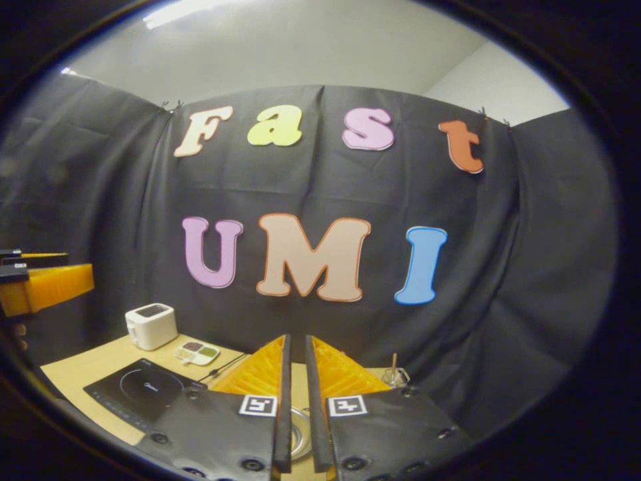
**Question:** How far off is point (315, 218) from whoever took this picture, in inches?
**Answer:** 27.6 in

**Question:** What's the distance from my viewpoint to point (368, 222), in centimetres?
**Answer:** 68.6 cm

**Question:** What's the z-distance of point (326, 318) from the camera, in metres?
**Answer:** 0.715 m

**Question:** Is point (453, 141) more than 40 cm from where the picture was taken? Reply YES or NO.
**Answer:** YES

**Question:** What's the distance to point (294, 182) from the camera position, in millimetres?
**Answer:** 710 mm

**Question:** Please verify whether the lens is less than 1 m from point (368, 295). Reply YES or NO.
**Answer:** YES

